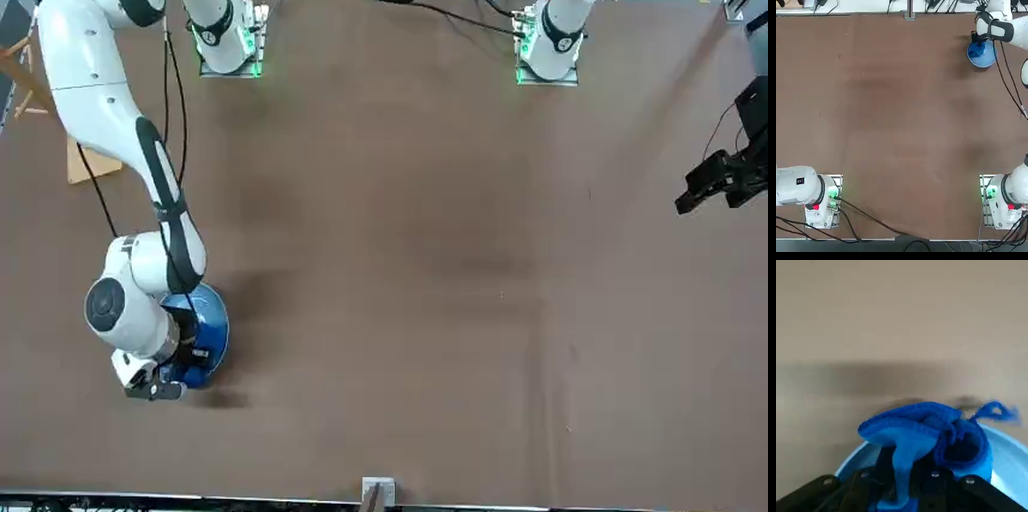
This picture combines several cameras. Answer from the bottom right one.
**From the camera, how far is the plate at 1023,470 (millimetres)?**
160

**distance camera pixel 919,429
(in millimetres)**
126

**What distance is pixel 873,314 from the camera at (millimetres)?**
194

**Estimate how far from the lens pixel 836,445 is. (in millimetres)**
199

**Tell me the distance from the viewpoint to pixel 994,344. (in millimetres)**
182

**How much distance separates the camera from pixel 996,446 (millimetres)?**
162

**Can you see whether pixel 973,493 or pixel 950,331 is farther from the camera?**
pixel 950,331

